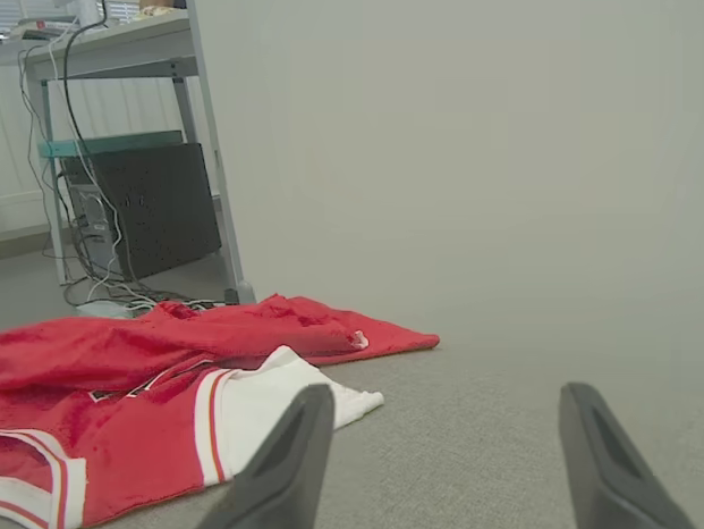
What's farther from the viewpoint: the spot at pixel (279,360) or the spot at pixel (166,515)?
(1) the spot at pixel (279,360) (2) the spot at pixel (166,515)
(1)
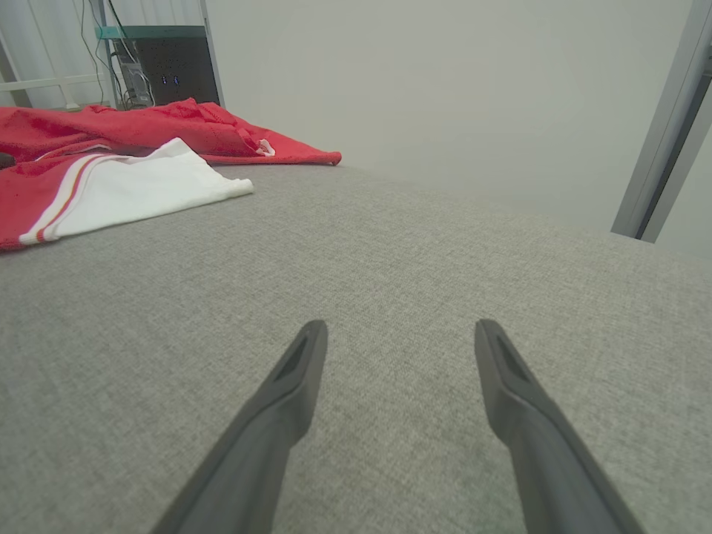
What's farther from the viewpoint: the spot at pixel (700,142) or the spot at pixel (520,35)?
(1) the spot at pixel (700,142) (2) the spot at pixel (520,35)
(2)
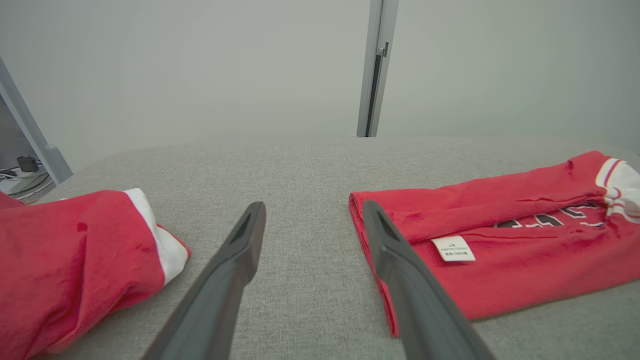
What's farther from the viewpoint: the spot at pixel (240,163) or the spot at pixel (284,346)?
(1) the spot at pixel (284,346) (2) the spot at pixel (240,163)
(2)
